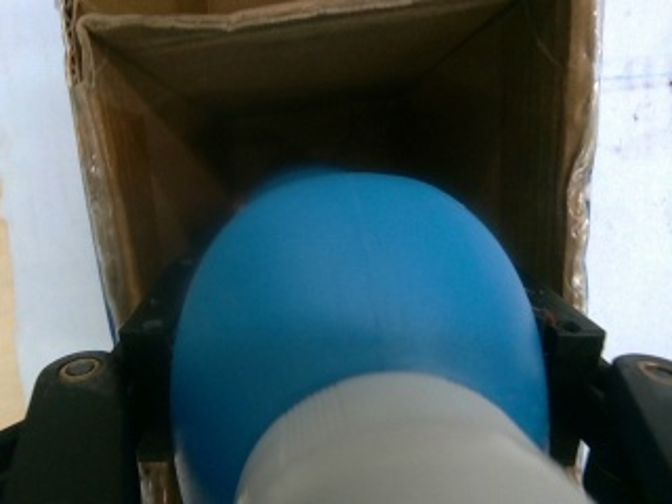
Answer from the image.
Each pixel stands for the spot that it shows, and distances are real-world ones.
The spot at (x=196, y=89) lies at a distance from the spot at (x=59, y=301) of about 18.8 centimetres.
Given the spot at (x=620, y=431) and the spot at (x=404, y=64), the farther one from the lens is the spot at (x=404, y=64).
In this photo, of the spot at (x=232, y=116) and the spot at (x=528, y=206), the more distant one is the spot at (x=232, y=116).
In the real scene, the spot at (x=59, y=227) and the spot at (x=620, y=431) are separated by 27.8 centimetres, point to point.
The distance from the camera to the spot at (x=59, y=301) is 26.1 centimetres.
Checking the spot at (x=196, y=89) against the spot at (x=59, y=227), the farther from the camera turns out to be the spot at (x=59, y=227).
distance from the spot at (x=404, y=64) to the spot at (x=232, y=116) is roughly 10.4 centimetres
